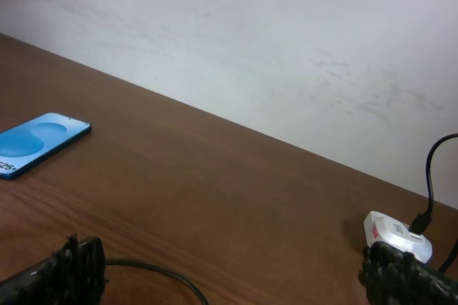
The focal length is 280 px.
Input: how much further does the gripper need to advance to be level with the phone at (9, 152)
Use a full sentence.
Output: In the gripper's forward direction, the gap from the tips to the phone at (9, 152) measures 23.2 centimetres.
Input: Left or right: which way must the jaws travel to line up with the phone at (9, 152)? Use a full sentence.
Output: With respect to the fingers, the phone at (9, 152) is located on the left.
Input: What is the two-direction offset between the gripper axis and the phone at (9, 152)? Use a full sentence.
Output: Aligning the claw with the phone at (9, 152) in the gripper's own frame takes 28.5 centimetres to the left and 7.0 centimetres down.
